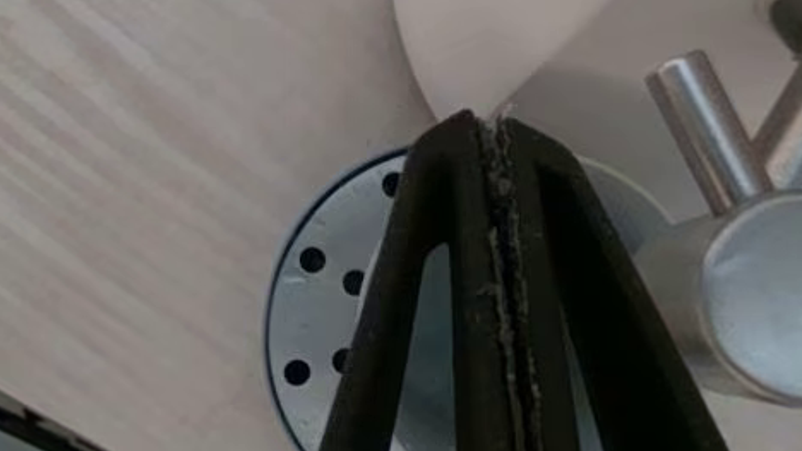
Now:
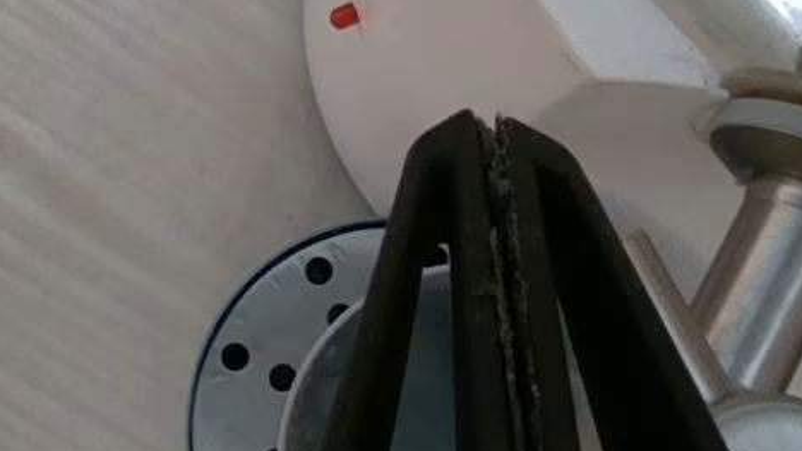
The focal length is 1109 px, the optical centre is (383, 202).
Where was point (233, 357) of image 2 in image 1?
[311, 260]
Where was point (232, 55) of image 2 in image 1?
out of view
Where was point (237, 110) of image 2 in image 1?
[323, 39]
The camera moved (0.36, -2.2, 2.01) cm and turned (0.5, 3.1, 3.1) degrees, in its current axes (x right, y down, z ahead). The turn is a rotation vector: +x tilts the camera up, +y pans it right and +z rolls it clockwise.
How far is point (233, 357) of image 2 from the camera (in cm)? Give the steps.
Match in image 1: (311, 260)
Lens distortion: small
Without the rotation = (311, 260) rotated by (-0.5, -3.1, -3.1) degrees = (254, 275)
Parallax in y = 275 - 357 = -82 px
Pixels from centre = 275 - 202 = 73 px
Depth = (focal length * move down - pixels from centre * move ahead) / parallax = (1109 * (-2.2) - 73 * 2.01) / (-82) = (-2439.8 - 146.73) / (-82) = -2586.53 / (-82) = 31.5 cm
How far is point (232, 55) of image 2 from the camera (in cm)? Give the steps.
Match in image 1: out of view, so can't triangulate
Depth ≈ 37.3 cm
